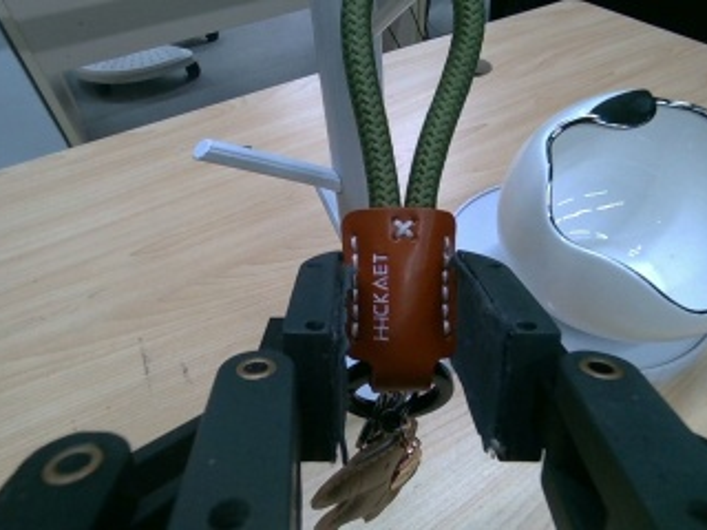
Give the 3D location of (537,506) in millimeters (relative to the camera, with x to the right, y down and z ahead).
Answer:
(84, 111, 218)

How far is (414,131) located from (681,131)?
0.723ft

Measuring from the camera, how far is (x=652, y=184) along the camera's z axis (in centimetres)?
28.5

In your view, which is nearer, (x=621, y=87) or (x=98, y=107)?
(x=621, y=87)

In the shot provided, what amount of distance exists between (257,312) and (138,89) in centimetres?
179.0

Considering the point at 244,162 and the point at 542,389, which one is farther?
the point at 244,162

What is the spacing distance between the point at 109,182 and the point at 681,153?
1.367 ft

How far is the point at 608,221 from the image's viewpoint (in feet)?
0.954

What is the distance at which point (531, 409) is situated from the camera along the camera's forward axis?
7.9cm

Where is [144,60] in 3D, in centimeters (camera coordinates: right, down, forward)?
(-74.8, -73.2, 170.5)

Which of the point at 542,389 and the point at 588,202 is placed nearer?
the point at 542,389

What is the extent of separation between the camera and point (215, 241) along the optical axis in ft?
1.146

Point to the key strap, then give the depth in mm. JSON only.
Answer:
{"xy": [398, 292], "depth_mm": 96}

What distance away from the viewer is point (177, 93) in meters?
1.740

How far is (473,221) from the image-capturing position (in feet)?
1.124

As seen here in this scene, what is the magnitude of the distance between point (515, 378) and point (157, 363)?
249mm

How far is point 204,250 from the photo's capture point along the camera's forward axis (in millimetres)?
343

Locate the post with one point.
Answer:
(343, 100)

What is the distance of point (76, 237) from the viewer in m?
0.360
